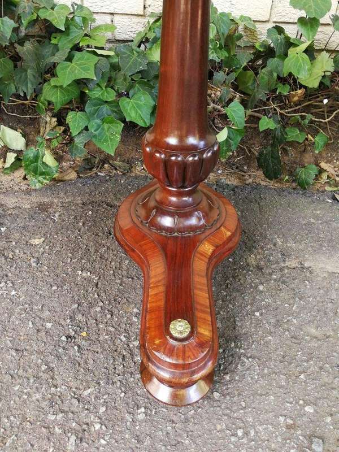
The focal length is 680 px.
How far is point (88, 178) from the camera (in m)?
1.42
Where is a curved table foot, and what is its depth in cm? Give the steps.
Location: (178, 297)
Opposite edges: (155, 182), (178, 404)
Apparent size = sqrt((178 - 155)**2 + (404 - 182)**2) = 223 px
True size ~ 32.6 cm
Distance = focal length * true size / apparent size = 680 * 32.6 / 223 = 99.4 cm
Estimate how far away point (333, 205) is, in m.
1.37
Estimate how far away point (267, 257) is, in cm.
121.4
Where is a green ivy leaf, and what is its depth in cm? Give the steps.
Location: (77, 68)
Opposite edges: (57, 77), (98, 57)
Apparent size = sqrt((98 - 57)**2 + (77 - 57)**2) = 46 px
True size ~ 8.1 cm
Distance = focal length * true size / apparent size = 680 * 8.1 / 46 = 119.7 cm
